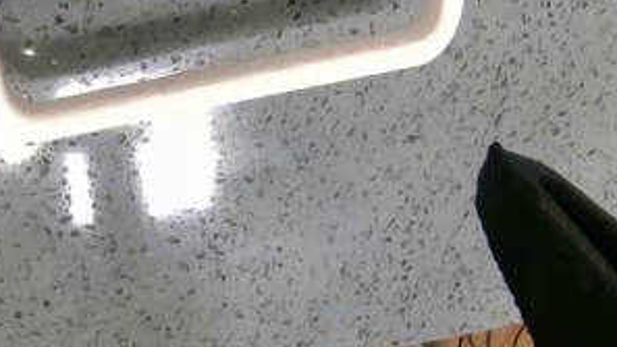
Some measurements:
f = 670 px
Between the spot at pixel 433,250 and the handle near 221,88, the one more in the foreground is the handle near 221,88.
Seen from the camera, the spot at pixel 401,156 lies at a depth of two hundred eighty-four millimetres.
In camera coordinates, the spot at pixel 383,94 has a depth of two hundred sixty-nine millimetres.
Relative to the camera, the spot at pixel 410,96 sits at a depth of two hundred seventy-four millimetres.
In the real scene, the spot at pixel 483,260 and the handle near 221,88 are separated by one hundred sixty-nine millimetres, point to point.
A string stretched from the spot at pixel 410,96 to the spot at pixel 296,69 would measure seventy-five millimetres.
